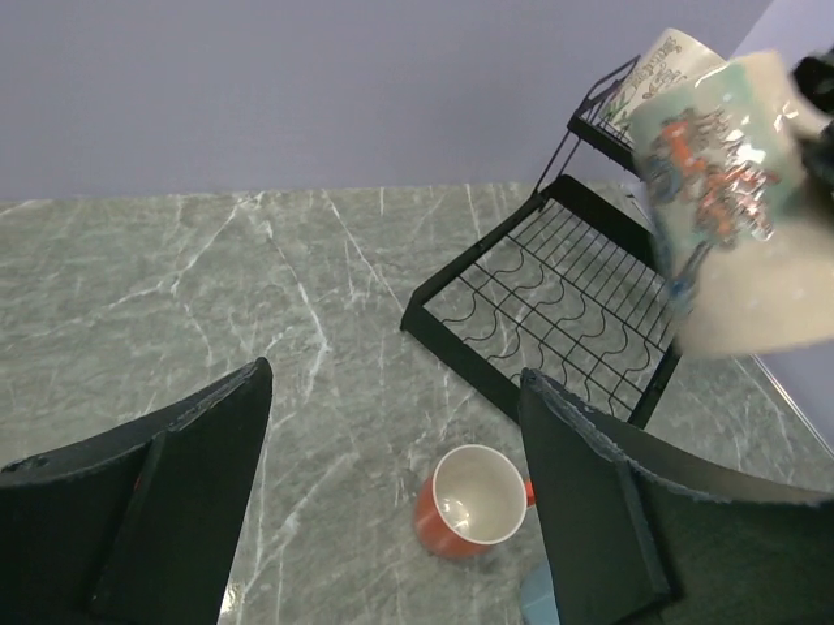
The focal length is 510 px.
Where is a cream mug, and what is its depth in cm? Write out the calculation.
Pixel: (743, 222)
Opposite edges: (716, 68), (779, 348)
Span in the image = sqrt((779 - 716)^2 + (348 - 68)^2) = 287 px
Actual span: about 13.1 cm
Distance = focal length * actual span / span in the image = 510 * 13.1 / 287 = 23.3 cm
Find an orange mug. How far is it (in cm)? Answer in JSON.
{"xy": [476, 498], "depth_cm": 48.9}
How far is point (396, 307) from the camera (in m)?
0.64
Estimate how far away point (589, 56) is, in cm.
71.5
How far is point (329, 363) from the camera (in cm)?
57.0
